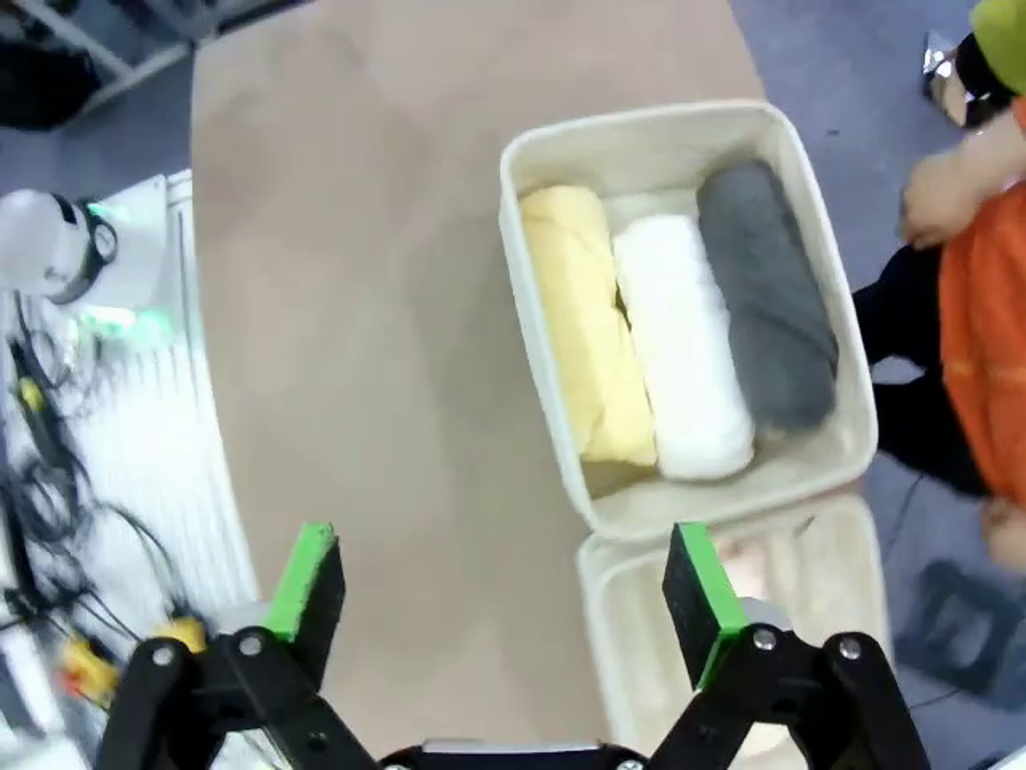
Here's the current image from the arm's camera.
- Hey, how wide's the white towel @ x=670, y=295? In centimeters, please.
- 6.9 centimeters.
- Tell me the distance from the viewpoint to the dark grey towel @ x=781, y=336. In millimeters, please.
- 376 millimeters.
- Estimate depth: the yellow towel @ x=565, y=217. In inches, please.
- 16.7 inches.
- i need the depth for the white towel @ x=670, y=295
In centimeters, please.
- 42.2 centimeters.
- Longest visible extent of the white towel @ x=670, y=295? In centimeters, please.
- 20.3 centimeters.
